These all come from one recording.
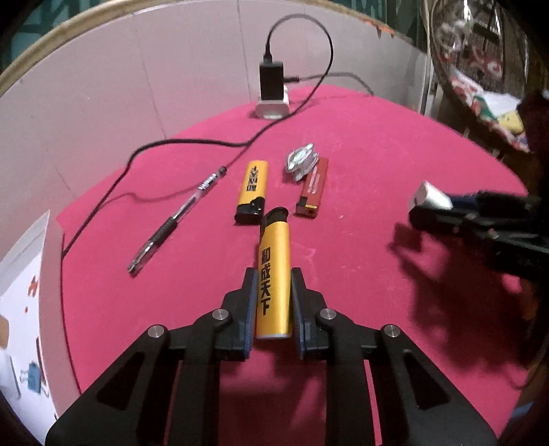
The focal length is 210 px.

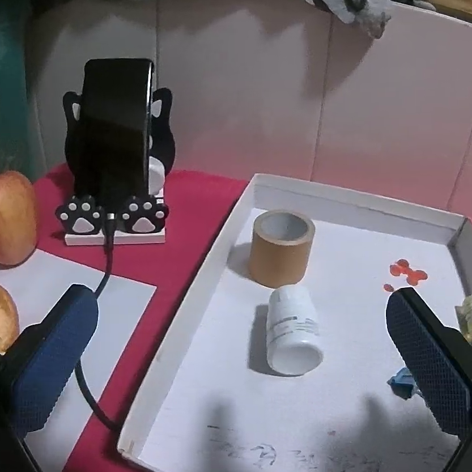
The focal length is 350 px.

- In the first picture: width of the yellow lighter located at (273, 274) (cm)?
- Something like 1.9 cm.
